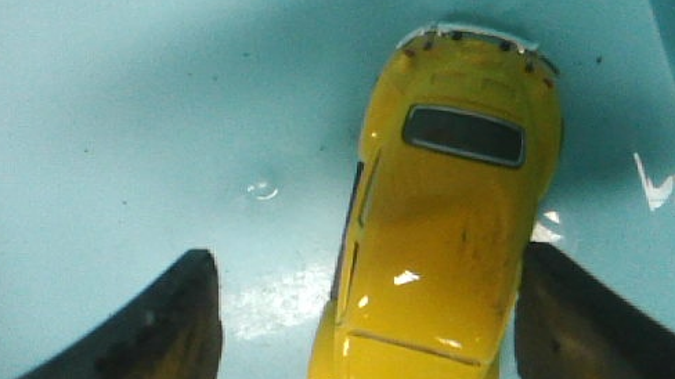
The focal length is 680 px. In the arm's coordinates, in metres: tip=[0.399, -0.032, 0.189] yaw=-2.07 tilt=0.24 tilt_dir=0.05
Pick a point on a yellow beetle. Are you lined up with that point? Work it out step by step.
Yellow beetle: pixel (461, 137)
Spot straight below the gripper: (370, 286)
Error right in the picture ≈ 0.017 m
Error up in the picture ≈ 0.030 m
Picture right, in the arm's axes = (cos(yaw), sin(yaw)) = (cos(-2.07), sin(-2.07)) = (-0.479, -0.878)
Picture up, in the arm's axes = (-sin(yaw), cos(yaw)) = (0.878, -0.479)
Move = error right × picture right + error up × picture up = 0.017 × (-0.479, -0.878) + 0.030 × (0.878, -0.479) = (0.018, -0.029) m
Goal = tip + move = (0.399, -0.032) + (0.018, -0.029) = (0.417, -0.061) m
Length of the move = √(0.018² + (-0.029)²) = 0.034 m
Lined up (within 0.02 m)? 0.034 ≥ 0.02, so no
